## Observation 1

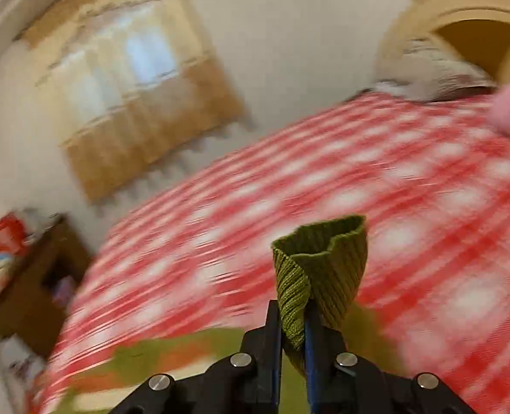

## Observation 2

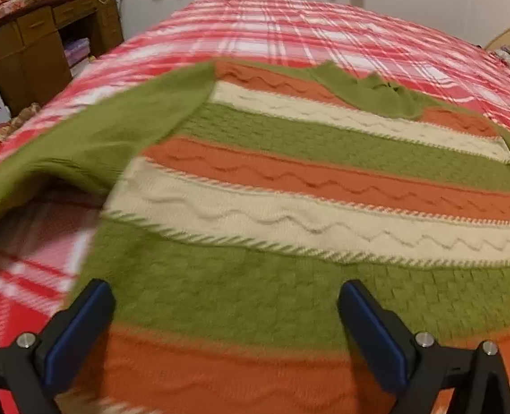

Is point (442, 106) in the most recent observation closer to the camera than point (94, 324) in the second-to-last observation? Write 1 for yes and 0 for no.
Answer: 1
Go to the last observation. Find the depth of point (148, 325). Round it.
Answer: 10 cm
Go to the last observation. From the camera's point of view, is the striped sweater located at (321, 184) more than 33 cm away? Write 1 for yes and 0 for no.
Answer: 0
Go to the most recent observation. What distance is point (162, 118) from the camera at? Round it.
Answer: 19 cm
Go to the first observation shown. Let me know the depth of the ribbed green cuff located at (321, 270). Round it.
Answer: 11 cm
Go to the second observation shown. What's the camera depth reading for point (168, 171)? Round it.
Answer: 15 cm
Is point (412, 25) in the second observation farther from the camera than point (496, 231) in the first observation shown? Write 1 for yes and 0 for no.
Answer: 1
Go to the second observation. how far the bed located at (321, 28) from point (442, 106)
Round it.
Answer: 35 cm
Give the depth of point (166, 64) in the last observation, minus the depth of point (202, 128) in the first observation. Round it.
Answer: -158 cm
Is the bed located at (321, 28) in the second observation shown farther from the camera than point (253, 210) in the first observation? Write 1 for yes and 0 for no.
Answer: 0
